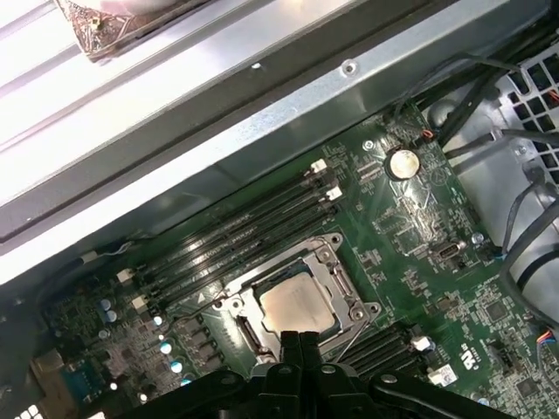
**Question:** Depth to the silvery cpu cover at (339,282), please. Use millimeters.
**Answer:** 236 mm from the camera.

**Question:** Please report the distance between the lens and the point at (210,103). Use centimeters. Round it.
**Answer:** 9 cm from the camera.

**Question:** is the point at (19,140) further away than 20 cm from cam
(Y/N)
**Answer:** Y

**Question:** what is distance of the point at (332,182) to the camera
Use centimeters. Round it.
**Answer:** Depth: 24 cm.

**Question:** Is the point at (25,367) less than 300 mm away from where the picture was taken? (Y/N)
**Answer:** Y

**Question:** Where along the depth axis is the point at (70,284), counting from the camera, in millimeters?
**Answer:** 235 mm, roughly.

